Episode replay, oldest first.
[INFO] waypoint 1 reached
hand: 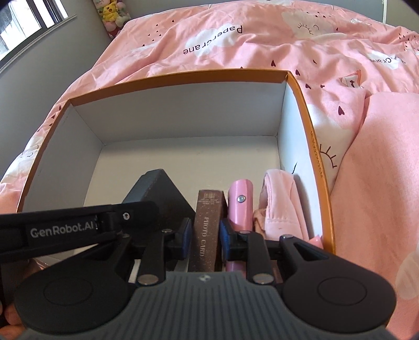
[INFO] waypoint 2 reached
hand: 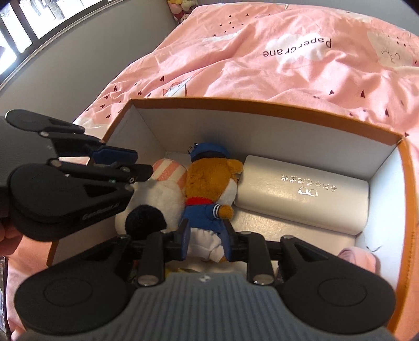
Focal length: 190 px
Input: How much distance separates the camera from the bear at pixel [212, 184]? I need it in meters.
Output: 0.191
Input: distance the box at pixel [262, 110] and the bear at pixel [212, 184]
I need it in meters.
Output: 0.084
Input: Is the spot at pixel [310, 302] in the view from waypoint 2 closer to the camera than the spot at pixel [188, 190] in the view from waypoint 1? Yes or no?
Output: yes
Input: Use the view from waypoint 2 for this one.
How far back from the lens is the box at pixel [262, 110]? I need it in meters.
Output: 0.157
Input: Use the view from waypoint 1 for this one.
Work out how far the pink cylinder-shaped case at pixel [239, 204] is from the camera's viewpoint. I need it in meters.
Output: 0.151
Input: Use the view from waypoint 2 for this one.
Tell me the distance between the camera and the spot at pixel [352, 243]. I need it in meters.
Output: 0.168
